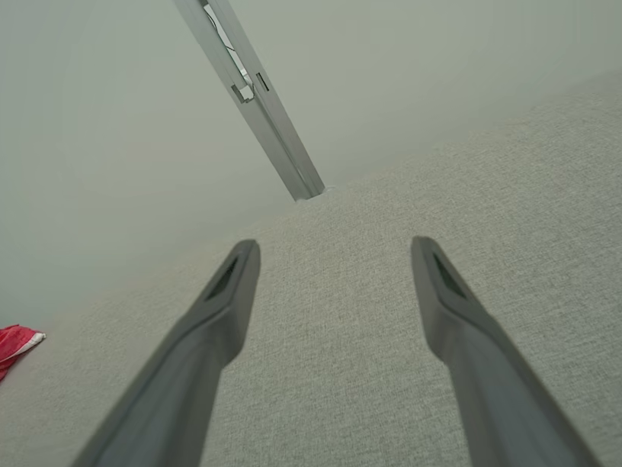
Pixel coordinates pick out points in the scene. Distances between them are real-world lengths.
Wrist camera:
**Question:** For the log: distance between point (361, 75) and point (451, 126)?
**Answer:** 202 millimetres.

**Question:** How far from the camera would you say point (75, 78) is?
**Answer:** 694 millimetres.

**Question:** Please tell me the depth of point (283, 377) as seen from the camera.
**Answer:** 266 millimetres.

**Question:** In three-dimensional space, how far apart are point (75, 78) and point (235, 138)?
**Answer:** 312 millimetres.

